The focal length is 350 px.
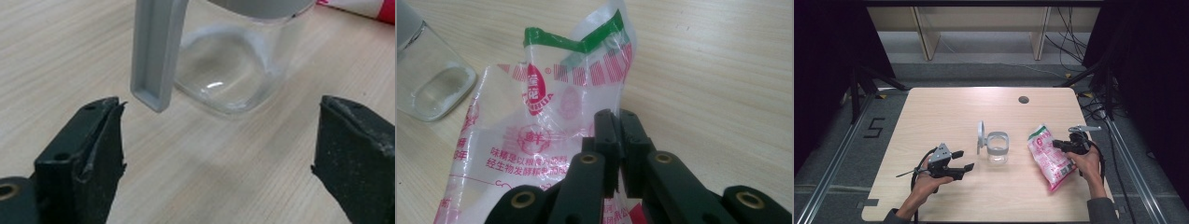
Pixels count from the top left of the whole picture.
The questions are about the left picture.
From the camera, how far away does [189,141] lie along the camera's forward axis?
18.8 centimetres

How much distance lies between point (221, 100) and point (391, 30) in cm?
18.7

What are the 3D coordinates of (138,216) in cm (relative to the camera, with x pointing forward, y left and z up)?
(15.7, 2.6, -4.7)

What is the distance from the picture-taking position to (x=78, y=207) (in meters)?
0.070

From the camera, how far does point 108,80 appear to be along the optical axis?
0.212m

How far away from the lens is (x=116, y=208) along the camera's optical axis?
0.158 meters

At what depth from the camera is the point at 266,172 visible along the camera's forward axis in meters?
0.181

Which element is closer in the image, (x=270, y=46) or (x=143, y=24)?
(x=143, y=24)

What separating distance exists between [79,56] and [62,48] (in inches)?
0.58

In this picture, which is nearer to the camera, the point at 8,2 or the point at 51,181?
the point at 51,181

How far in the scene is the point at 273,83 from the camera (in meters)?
0.228

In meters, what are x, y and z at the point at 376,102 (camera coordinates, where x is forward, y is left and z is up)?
(0.231, -0.120, 0.007)

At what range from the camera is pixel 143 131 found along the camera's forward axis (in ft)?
0.620

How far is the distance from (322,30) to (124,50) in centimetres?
16.3

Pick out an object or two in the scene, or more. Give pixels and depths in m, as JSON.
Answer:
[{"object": "jar", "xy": [239, 56], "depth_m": 0.244}]

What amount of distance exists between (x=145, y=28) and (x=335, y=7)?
0.228 metres

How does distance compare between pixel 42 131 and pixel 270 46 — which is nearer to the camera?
pixel 42 131

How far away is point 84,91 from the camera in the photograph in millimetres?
203
